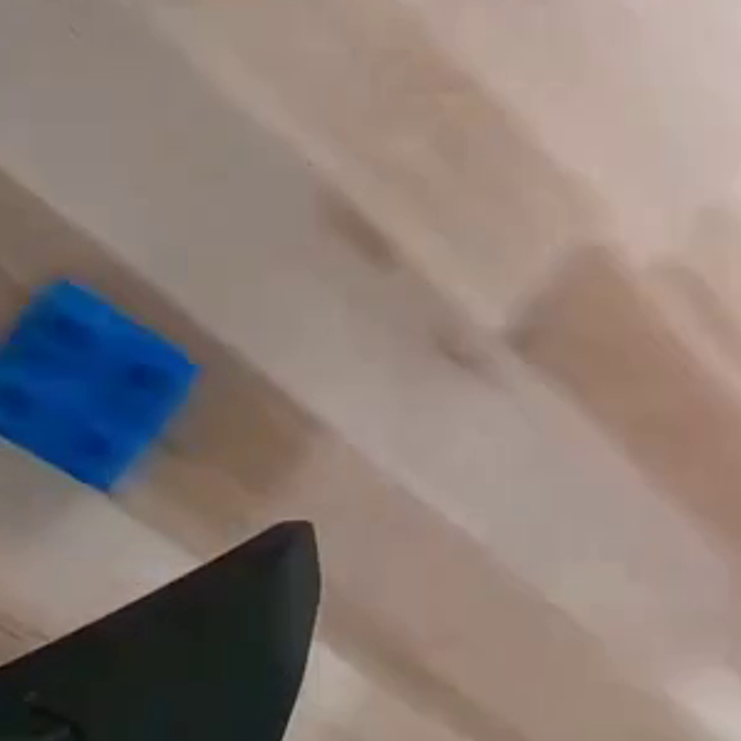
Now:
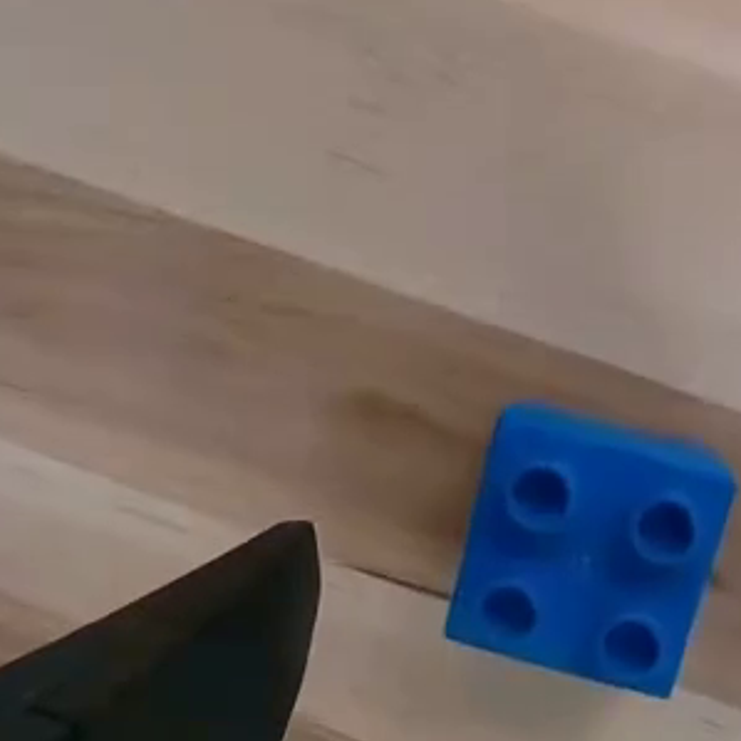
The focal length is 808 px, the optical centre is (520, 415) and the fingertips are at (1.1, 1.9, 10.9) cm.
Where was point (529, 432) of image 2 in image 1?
[71, 302]
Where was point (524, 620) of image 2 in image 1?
[21, 416]
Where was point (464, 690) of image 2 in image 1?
out of view
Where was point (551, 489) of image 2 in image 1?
[77, 333]
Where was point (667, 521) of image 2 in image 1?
[154, 379]
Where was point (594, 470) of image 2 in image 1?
[111, 335]
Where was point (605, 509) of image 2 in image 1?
[111, 359]
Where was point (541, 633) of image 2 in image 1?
[32, 427]
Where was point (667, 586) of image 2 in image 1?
[136, 421]
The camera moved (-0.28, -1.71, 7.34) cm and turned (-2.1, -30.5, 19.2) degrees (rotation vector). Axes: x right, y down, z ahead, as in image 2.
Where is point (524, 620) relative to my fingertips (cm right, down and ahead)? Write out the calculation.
In image 1: (21, 416)
Lens distortion: small
Without the rotation = (21, 416) rotated by (2.1, 30.5, -19.2) degrees = (515, 462)
Parallax in y = 462 − 620 = -158 px
Pixels from centre = 462 − 415 = 47 px
Depth = (focal length × move down − pixels from centre × move ahead) / parallax = (808 × (-1.71) − 47 × 7.34) / (-158) = (-1381.68 − 344.98) / (-158) = -1726.66 / (-158) = 10.9 cm
Right of the camera = (x − centre x) × depth / focal length = (524 − 520) × 10.9 / 808 = 0.1 cm
Down from the camera = (y − centre y) × depth / focal length = (620 − 415) × 10.9 / 808 = 2.8 cm
Offset = (right, down, depth) − fingertips = (0.1, 2.8, 10.9) − (1.1, 1.9, 10.9) = (-1.0, 0.9, 0.0) cm
Is that point where the fingertips would close? yes
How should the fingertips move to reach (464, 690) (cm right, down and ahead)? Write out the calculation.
In image 1: out of view, so can't triangulate
Estimated depth ≈ 13.2 cm
Right of the camera = (x − centre x) × depth / focal length = (464 − 520) × 13.2 / 808 = -0.9 cm
Down from the camera = (y − centre y) × depth / focal length = (690 − 415) × 13.2 / 808 = 4.5 cm
Offset = (right, down, depth) − fingertips = (-0.9, 4.5, 13.2) − (1.1, 1.9, 10.9) = (-2.0, 2.6, 2.3) cm
Is that point where the fingertips would close? no
